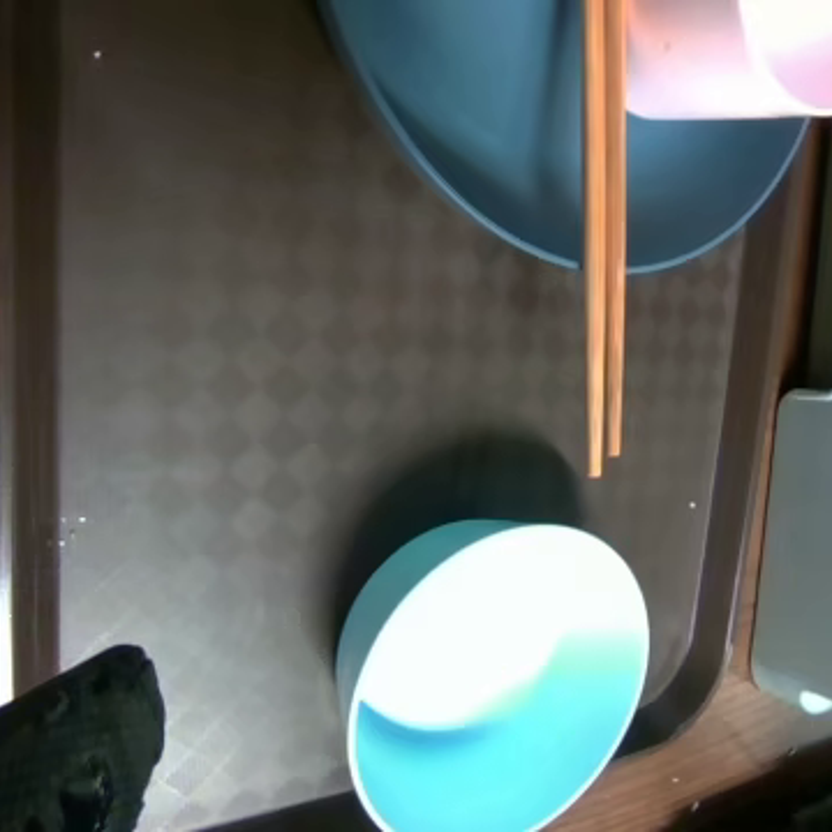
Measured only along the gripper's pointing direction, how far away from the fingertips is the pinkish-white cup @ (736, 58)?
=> 6.8 inches from the fingertips.
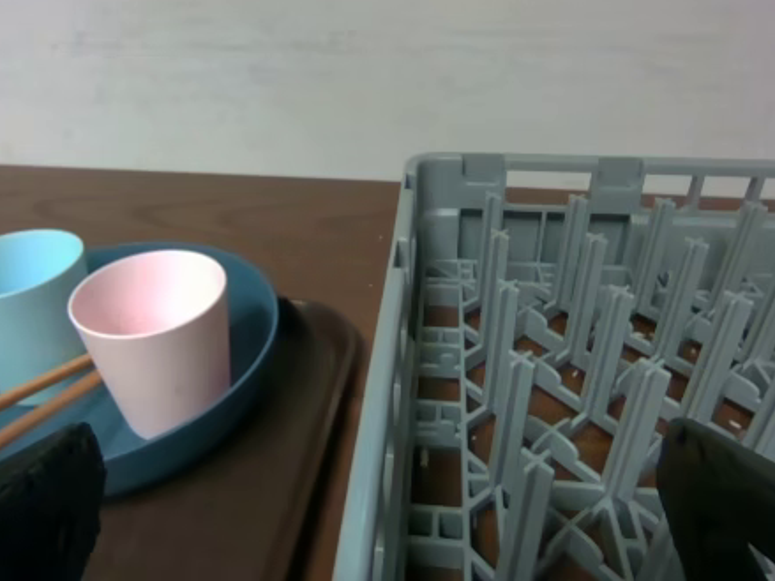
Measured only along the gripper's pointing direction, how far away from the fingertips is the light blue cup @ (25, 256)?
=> 9.1 inches from the fingertips.
